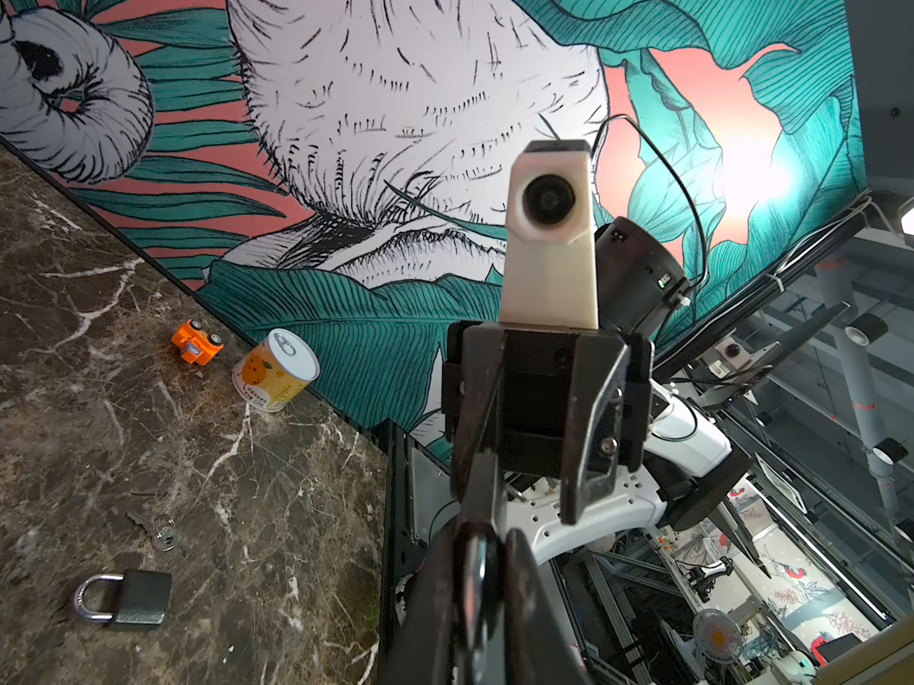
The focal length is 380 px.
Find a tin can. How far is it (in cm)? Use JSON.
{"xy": [276, 370], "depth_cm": 44.6}
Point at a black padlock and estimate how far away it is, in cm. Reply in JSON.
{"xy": [125, 595], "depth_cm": 24.8}
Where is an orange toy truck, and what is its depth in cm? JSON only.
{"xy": [196, 343], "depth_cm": 41.3}
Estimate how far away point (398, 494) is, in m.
0.587
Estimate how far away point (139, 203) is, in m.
0.509
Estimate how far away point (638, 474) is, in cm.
46.3
